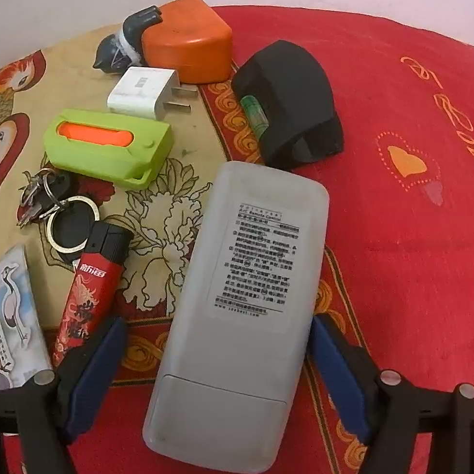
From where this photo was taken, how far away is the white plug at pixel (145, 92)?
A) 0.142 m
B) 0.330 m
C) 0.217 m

A)

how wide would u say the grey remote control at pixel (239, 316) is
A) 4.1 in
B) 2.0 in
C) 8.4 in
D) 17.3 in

B)

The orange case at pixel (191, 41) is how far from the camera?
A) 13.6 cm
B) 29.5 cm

A)

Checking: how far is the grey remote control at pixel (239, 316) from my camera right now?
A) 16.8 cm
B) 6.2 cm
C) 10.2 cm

C)

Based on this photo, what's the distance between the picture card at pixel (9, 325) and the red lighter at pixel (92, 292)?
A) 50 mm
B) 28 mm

A)

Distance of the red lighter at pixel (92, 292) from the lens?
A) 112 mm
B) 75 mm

A)

